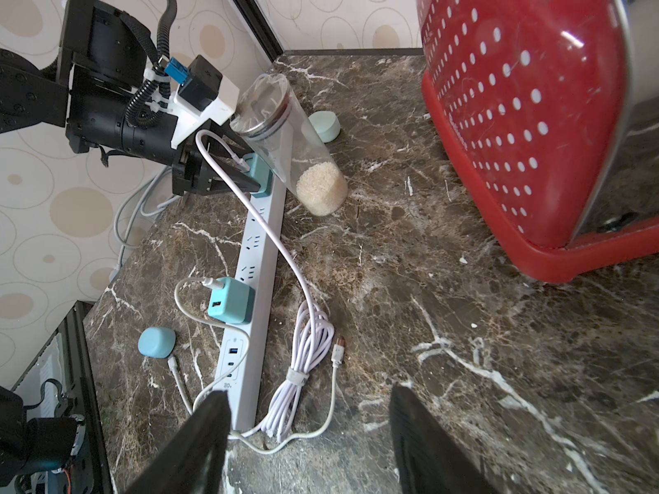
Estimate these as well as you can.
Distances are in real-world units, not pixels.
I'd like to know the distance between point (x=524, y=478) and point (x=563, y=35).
About 24.3 cm
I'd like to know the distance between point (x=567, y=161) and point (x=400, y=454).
About 15.0 cm
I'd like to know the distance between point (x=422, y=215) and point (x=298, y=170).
About 14.3 cm
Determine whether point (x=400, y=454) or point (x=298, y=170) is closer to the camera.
Point (x=400, y=454)
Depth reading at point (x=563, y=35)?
About 11.9 cm
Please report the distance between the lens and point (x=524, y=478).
About 19.9 cm
